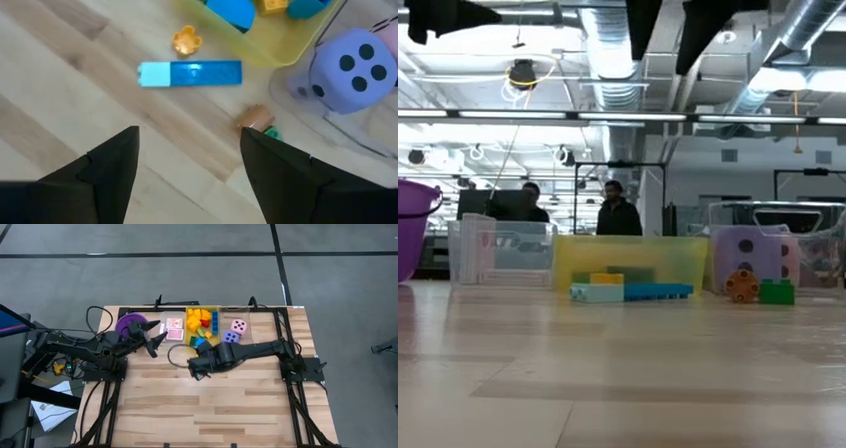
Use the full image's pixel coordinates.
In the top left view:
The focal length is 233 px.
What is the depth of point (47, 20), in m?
0.319
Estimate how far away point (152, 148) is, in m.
0.312
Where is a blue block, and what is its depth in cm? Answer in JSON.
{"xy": [190, 74], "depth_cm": 31.0}
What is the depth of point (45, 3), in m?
0.321
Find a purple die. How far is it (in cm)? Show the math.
Location: (354, 70)
Edges: (329, 40), (373, 103)
Size in pixels = √((373 - 329)² + (103 - 40)²) = 77 px
Actual size ≈ 7.8 cm
Depth = focal length · actual size / size in pixels = 233 · 7.8 / 77 = 23.6 cm
